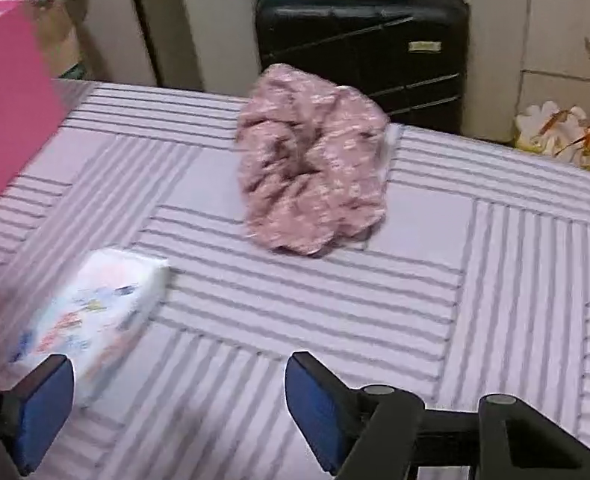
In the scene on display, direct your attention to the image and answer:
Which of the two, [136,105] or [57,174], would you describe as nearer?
[57,174]

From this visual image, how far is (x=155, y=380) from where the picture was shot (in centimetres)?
24.9

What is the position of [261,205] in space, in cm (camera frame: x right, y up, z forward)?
(-1.8, 1.8, 29.5)

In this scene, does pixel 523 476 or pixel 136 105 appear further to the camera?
pixel 136 105

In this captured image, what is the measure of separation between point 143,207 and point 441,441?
0.905ft

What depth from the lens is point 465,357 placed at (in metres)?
0.251

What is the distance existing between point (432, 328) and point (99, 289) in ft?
0.537

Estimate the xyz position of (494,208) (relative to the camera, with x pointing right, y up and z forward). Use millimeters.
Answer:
(120, 18, 316)

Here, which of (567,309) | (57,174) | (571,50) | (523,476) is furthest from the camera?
(571,50)

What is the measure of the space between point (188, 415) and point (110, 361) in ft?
0.150

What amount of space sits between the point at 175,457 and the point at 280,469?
1.78 inches

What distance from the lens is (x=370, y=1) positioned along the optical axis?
31.86 inches

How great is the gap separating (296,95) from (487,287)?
14.4cm

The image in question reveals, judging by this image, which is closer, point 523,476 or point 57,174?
point 523,476

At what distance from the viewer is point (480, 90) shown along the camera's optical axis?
109.7 cm

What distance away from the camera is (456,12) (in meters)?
0.794

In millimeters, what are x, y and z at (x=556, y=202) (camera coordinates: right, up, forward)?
(164, 23, 318)

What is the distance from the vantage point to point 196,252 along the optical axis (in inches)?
11.96

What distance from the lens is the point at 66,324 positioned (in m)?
0.246

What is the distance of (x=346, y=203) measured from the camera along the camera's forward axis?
0.287 metres

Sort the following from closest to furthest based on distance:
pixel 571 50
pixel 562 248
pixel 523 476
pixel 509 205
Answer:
1. pixel 523 476
2. pixel 562 248
3. pixel 509 205
4. pixel 571 50

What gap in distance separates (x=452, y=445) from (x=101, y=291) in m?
0.211

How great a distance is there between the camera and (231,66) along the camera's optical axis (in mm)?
1169
